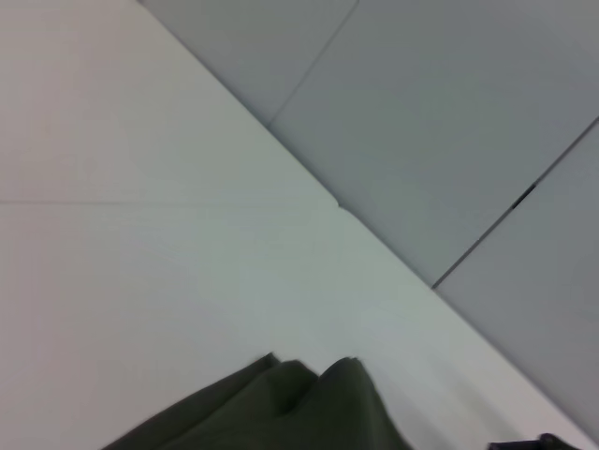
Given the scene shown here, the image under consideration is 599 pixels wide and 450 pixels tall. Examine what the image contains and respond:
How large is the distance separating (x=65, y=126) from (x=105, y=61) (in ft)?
0.743

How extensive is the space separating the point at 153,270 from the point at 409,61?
546 mm

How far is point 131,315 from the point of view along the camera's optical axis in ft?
1.245

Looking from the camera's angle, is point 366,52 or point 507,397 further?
point 366,52

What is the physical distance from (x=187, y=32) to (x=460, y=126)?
0.513 meters

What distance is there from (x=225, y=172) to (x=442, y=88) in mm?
340

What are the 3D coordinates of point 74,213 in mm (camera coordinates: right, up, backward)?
(-164, 12, -430)

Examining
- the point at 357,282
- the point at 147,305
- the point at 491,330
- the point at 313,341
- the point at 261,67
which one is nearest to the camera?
the point at 147,305

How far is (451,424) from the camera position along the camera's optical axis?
54.0cm

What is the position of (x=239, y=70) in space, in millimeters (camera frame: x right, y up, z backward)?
(-91, 267, -967)

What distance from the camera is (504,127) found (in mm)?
766

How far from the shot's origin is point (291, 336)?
483 millimetres

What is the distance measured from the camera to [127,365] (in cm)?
34.4

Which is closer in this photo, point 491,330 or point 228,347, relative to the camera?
point 228,347

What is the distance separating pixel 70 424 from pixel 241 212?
0.355 meters

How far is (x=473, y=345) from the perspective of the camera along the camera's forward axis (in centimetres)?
74.7

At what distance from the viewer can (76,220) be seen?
0.425 metres

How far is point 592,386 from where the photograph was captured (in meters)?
0.739

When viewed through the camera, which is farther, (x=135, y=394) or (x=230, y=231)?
(x=230, y=231)

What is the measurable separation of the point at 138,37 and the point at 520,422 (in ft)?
2.464

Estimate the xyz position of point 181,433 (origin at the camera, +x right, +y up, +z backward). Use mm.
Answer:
(-64, -117, -328)

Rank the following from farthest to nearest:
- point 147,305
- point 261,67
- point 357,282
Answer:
point 261,67
point 357,282
point 147,305

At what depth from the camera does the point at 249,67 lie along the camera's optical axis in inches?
37.61
